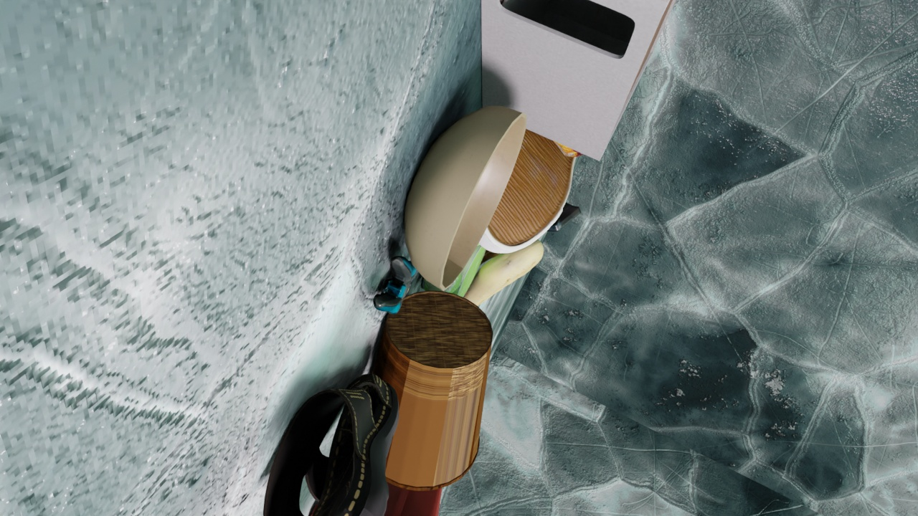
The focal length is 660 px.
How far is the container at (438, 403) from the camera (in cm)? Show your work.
Edges: (440, 292), (413, 489)
Actual size ≈ 19.9 cm
Size in the image = √((440 − 413)² + (489 − 292)²) = 199 px
Depth = focal length × actual size / size in the image = 660 × 19.9 / 199 = 66.0 cm
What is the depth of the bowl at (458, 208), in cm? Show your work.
Edges: (507, 107), (424, 279)
Actual size ≈ 15.1 cm
Size in the image = √((507 − 424)² + (279 − 107)²) = 191 px
Depth = focal length × actual size / size in the image = 660 × 15.1 / 191 = 52.2 cm
